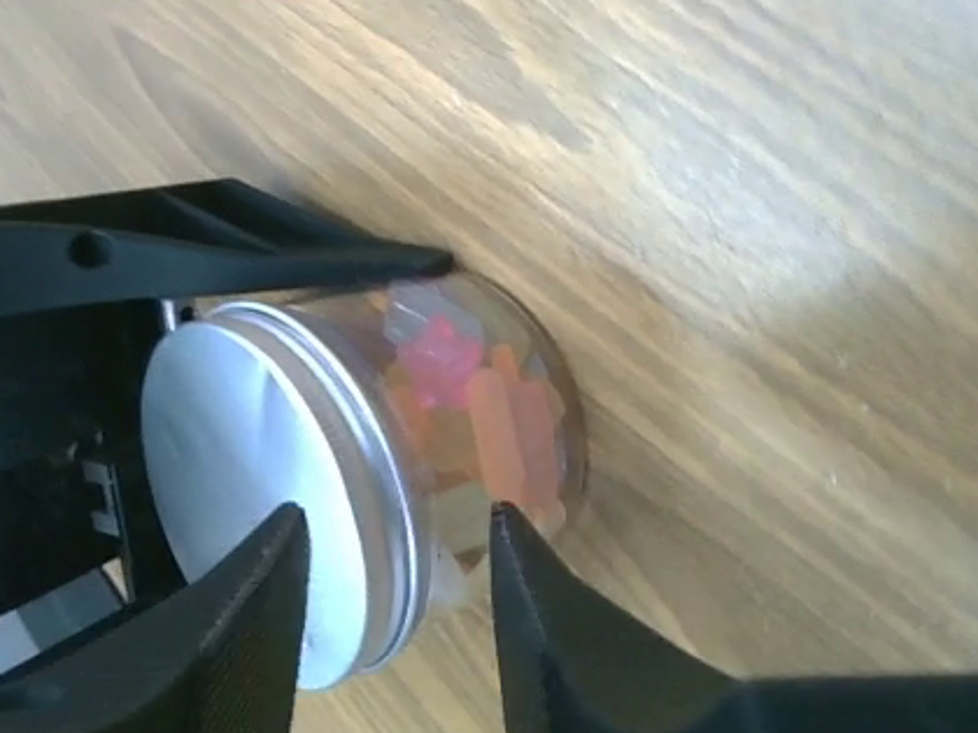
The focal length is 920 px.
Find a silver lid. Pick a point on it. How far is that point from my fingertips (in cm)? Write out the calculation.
Where the fingertips would meet: at (395, 521), depth ≈ 14.9 cm
Silver lid: at (257, 420), depth ≈ 17.7 cm
Forward = object depth − fingertip depth = 17.7 − 14.9 = 2.8 cm
Right of the fingertips ≈ -2.8 cm
Down from the fingertips ≈ -1.6 cm
Distance = √(forward² + right² + down²) = √(2.8² + (-2.8)² + (-1.6)²) = 4.3 cm
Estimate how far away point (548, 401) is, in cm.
19.9
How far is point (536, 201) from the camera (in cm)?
20.1
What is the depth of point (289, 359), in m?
0.171
